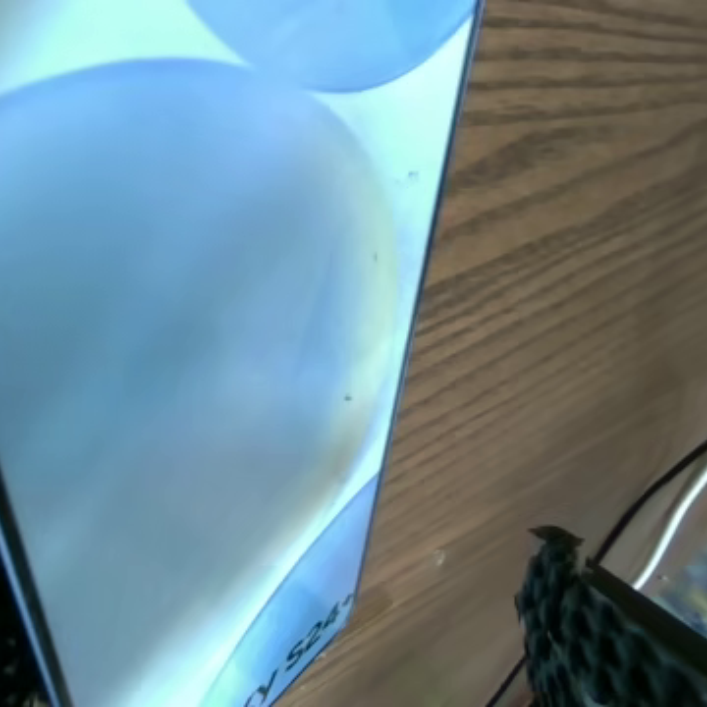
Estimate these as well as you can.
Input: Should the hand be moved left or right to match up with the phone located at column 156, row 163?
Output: Left.
